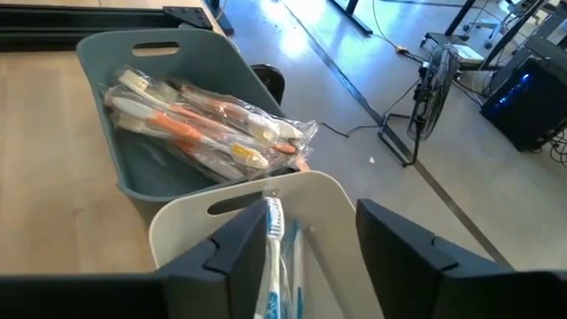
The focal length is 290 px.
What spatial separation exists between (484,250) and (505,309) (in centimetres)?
176.9

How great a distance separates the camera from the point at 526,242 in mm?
1557

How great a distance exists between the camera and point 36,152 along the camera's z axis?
269mm

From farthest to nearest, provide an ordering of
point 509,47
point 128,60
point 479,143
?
point 509,47
point 479,143
point 128,60

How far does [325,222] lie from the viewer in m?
0.244

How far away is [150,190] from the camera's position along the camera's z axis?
0.887 ft

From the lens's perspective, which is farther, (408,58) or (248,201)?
(408,58)

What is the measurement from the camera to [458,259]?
60mm

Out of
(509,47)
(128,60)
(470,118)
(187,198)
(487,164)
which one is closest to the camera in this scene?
(187,198)

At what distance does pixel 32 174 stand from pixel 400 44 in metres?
3.093

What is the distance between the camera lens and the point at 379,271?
0.278 ft

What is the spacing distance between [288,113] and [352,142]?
1.368 ft

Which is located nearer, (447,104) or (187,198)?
(187,198)

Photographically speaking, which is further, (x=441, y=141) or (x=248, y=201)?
(x=441, y=141)

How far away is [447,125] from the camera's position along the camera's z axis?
6.872 feet

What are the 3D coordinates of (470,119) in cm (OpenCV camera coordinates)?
(147.0, -31.4, 224.0)

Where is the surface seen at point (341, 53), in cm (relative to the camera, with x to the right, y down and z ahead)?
(47.7, -87.4, 239.1)

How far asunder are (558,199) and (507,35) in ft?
4.683

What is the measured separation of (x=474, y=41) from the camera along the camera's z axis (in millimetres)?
3088

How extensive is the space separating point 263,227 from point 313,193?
0.480 ft

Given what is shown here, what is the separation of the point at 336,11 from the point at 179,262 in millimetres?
3325

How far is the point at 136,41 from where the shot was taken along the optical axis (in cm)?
29.9

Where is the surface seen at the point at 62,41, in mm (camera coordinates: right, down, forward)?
(-275, -146, 363)
